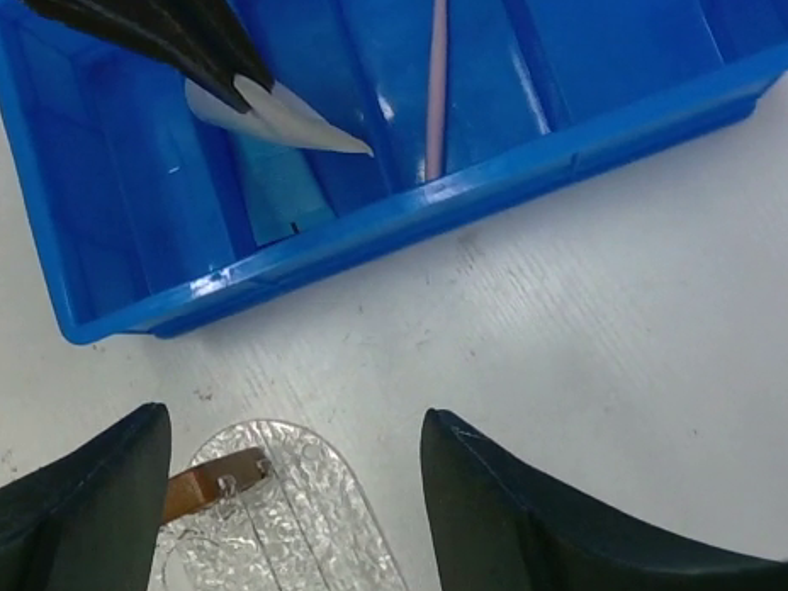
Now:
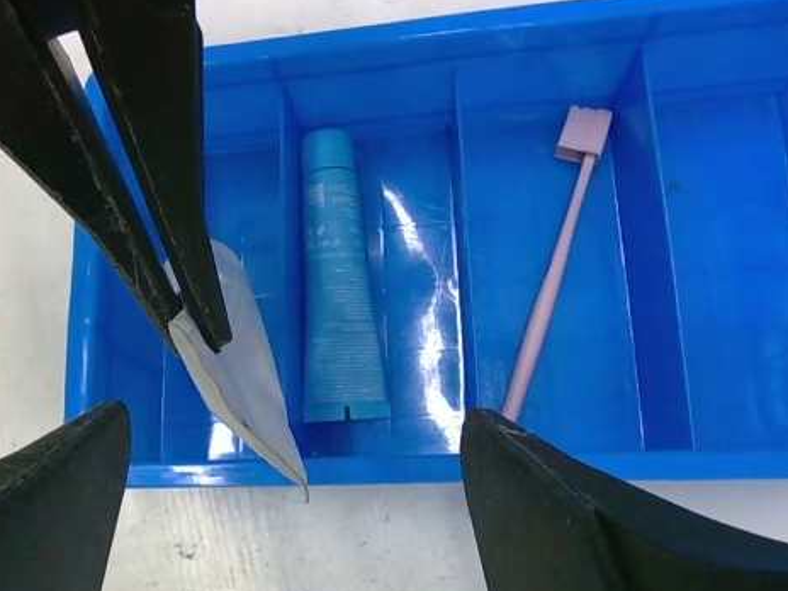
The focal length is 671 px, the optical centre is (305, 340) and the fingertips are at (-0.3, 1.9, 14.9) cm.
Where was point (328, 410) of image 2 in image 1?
[277, 229]
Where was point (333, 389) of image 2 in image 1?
[276, 210]
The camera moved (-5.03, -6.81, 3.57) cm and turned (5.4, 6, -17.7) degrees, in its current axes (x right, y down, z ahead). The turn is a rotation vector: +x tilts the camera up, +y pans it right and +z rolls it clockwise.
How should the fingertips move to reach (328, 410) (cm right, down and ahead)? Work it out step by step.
Match in image 1: (277, 229)
Lens distortion: small
Without the rotation = (277, 229) rotated by (-5.4, -6, 17.7) degrees = (233, 278)
Shift in y = 278 - 410 = -132 px
Pixels from centre = 278 - 340 = -62 px
Depth = (focal length * move down - pixels from centre * move ahead) / shift = (671 * (-6.81) - (-62) * 3.57) / (-132) = (-4569.51 - (-221.34)) / (-132) = -4348.17 / (-132) = 32.9 cm
Right of the camera = (x - centre x) * depth / focal length = (328 - 305) * 32.9 / 671 = 1.1 cm
Down from the camera = (y - centre y) * depth / focal length = (410 - 340) * 32.9 / 671 = 3.4 cm
From the fingertips = (right, down, depth) - fingertips = (1.1, 3.4, 32.9) - (-0.3, 1.9, 14.9) = (1.4, 1.5, 18.0) cm
Between the fingers? no
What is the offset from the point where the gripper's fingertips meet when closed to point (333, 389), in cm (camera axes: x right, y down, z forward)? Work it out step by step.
Match in image 1: (276, 210)
Lens distortion: small
Without the rotation = (276, 210) rotated by (-5.4, -6, 17.7) degrees = (238, 260)
Shift in y = 260 - 389 = -129 px
Pixels from centre = 260 - 340 = -80 px
Depth = (focal length * move down - pixels from centre * move ahead) / shift = (671 * (-6.81) - (-80) * 3.57) / (-129) = (-4569.51 - (-285.6)) / (-129) = -4283.91 / (-129) = 33.2 cm
Right of the camera = (x - centre x) * depth / focal length = (333 - 305) * 33.2 / 671 = 1.4 cm
Down from the camera = (y - centre y) * depth / focal length = (389 - 340) * 33.2 / 671 = 2.4 cm
From the fingertips = (right, down, depth) - fingertips = (1.4, 2.4, 33.2) - (-0.3, 1.9, 14.9) = (1.7, 0.5, 18.3) cm
Between the fingers? no
